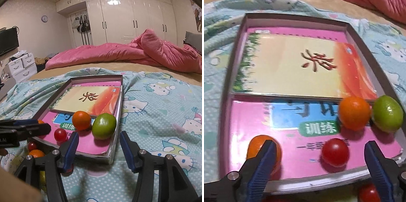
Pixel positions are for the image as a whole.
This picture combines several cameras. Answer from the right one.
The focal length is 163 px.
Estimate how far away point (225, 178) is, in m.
0.070
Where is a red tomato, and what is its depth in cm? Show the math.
Position in the image: (335, 153)
Edge pixels: (330, 164), (342, 140)
Size in pixels = √((342 - 330)² + (164 - 140)²) = 27 px
Actual size ≈ 2.7 cm
Distance = focal length × actual size / size in pixels = 163 × 2.7 / 27 = 16.3 cm
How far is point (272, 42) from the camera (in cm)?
25.1
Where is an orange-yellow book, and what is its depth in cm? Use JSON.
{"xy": [296, 68], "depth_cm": 22.9}
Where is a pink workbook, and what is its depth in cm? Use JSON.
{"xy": [251, 129], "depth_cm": 16.7}
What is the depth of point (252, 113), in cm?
17.9
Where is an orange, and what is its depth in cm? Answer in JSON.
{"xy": [255, 144], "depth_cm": 13.1}
